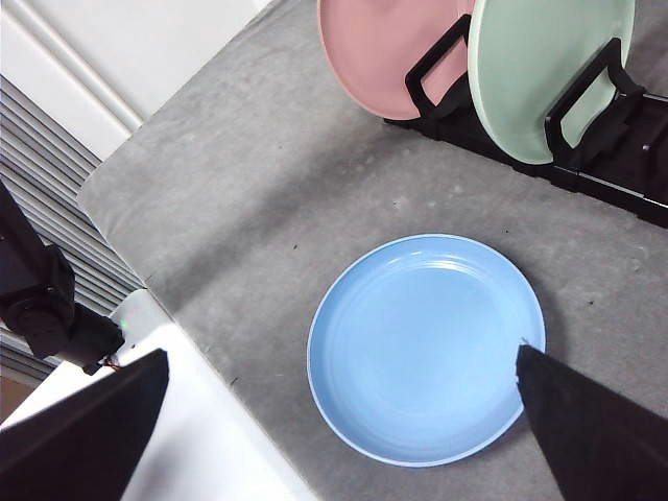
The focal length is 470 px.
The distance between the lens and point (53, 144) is 137 cm.
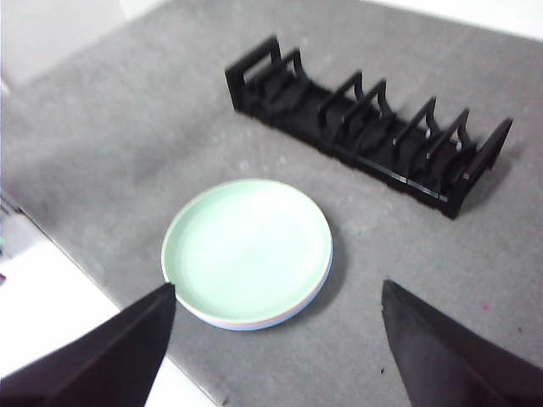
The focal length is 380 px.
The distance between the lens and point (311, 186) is 55 cm.
